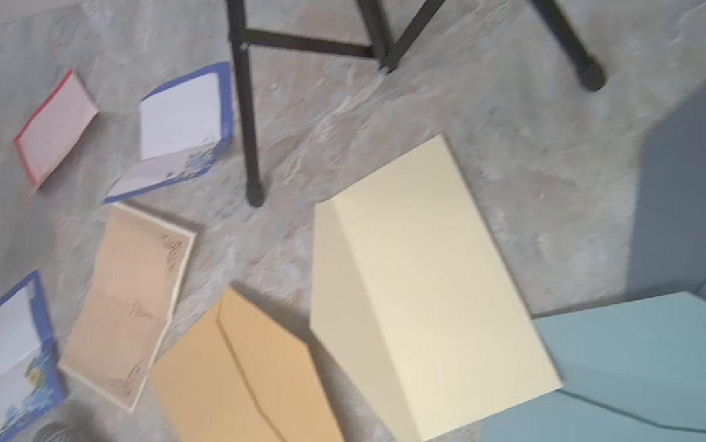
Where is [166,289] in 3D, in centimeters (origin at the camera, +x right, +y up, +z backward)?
(-20.0, -7.1, -47.9)

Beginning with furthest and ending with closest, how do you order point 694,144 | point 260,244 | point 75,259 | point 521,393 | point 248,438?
point 75,259 > point 260,244 > point 248,438 > point 694,144 > point 521,393

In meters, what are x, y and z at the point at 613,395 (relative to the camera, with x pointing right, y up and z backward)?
(0.185, -0.118, -0.320)

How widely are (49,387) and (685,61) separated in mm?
673

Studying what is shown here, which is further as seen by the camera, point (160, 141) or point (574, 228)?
point (160, 141)

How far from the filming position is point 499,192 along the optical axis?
400 mm

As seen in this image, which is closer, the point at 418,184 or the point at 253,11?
the point at 418,184

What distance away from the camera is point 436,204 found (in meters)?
0.41

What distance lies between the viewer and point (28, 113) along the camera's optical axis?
0.65 m

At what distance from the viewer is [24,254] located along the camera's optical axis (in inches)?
22.36

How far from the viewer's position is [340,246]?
1.412 feet

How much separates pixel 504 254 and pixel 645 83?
0.17 meters

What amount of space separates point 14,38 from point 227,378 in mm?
620

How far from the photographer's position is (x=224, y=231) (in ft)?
1.57

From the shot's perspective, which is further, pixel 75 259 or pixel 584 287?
pixel 75 259

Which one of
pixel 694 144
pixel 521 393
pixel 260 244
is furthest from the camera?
pixel 260 244

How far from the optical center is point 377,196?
17.17 inches

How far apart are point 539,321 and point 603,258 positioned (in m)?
0.06

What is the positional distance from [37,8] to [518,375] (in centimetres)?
76.9

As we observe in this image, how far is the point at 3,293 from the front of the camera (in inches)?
22.05

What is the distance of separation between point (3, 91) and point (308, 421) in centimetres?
65.1

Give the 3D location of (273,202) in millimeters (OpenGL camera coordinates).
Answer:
(-82, 14, -472)

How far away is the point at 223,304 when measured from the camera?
451 millimetres
